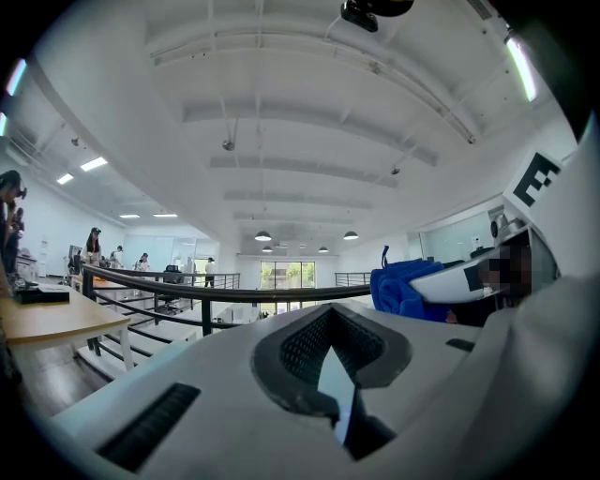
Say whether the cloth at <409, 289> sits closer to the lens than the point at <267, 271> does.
Yes
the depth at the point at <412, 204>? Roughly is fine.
347 centimetres from the camera.
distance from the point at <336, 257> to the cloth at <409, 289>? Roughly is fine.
About 722 centimetres, straight-line.
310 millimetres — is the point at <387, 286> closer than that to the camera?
Yes
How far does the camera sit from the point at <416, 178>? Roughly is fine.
I'd say 325 centimetres.
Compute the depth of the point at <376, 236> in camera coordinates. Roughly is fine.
Somewhere near 500 centimetres.
